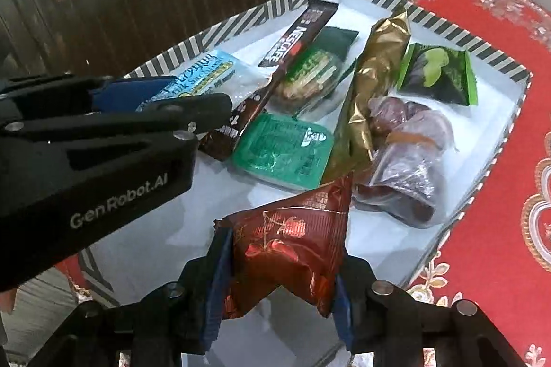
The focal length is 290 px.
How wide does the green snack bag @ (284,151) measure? 0.05 m
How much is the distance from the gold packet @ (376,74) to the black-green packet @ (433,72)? 0.05 m
